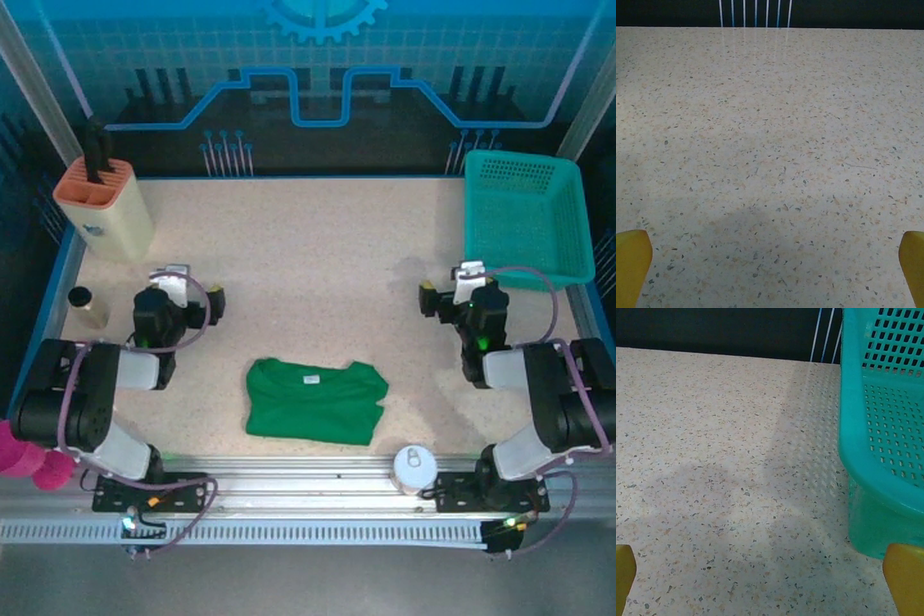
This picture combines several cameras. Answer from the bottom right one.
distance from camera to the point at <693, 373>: 36.2 centimeters
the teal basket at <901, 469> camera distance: 25.4 centimeters
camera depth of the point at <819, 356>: 43.2 centimeters
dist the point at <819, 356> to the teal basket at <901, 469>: 26.3 centimeters
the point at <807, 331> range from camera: 40.6 centimeters
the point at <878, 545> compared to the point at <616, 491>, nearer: The point at <878, 545>
